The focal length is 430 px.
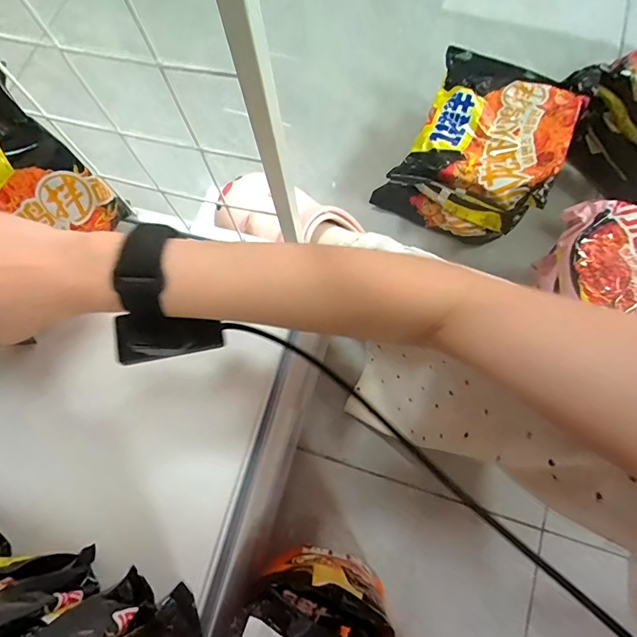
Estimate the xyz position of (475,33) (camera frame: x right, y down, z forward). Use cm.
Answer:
(26.6, -48.3, 72.1)

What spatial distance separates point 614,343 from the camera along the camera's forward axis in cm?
17.7

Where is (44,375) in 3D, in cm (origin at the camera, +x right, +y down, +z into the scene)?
(-23.6, 4.9, 36.7)

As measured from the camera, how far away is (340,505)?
445 millimetres

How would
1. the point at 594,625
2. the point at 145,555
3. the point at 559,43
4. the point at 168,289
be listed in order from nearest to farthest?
1. the point at 168,289
2. the point at 145,555
3. the point at 594,625
4. the point at 559,43

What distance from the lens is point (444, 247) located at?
1.743ft

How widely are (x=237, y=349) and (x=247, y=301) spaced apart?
0.381 feet

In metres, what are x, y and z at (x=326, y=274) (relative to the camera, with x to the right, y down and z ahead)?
(0.004, -0.024, 0.234)

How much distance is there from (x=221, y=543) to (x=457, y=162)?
15.71 inches

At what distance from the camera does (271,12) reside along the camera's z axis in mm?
637

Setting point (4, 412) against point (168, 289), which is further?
point (4, 412)

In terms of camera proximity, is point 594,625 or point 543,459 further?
point 594,625

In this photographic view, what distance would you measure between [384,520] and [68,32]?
2.618 ft

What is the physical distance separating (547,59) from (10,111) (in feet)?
2.27

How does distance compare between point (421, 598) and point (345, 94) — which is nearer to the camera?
point (421, 598)

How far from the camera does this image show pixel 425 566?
1.384 ft

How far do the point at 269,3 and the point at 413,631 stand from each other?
2.684 ft

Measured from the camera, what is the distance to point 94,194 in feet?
1.16

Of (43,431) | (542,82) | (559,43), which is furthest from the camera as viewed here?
(559,43)

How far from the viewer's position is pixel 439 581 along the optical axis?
1.363 feet

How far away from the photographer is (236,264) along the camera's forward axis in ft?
0.79

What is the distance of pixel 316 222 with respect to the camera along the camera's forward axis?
43.2 cm

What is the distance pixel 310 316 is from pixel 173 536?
0.692 ft
